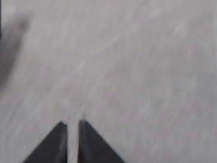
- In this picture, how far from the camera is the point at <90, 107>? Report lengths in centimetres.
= 31.5
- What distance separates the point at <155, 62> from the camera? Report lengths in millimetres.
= 380
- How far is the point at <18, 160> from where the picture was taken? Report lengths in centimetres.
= 26.2
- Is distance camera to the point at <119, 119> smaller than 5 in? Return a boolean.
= False
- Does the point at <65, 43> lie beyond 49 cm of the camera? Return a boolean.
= False
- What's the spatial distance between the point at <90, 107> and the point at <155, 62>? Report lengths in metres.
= 0.097
